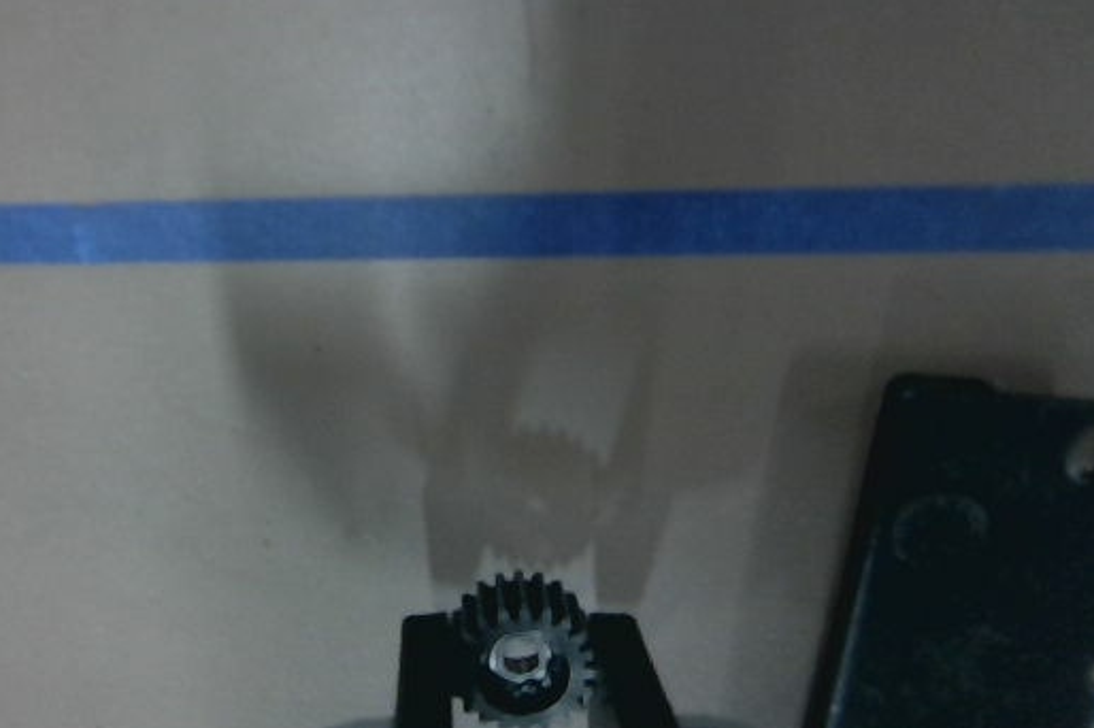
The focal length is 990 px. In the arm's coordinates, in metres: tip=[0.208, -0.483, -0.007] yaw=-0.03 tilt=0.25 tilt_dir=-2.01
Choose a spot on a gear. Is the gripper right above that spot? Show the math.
Gear: pixel (524, 626)
Spot straight below the gripper: (518, 675)
Gap right in the image ≈ 0.001 m
Gap up in the image ≈ 0.014 m
Image right, in the arm's axes = (cos(yaw), sin(yaw)) = (cos(-0.03), sin(-0.03)) = (1.000, -0.030)
Image up, in the arm's axes = (-sin(yaw), cos(yaw)) = (0.030, 1.000)
Move = gap right × image right + gap up × image up = 0.001 × (1.000, -0.030) + 0.014 × (0.030, 1.000) = (0.001, 0.014) m
Target = tip + move = (0.208, -0.483) + (0.001, 0.014) = (0.209, -0.469) m
Distance to move = √(0.001² + 0.014²) = 0.014 m
Lined up (within 0.02 m)? 0.014 < 0.02, so yes
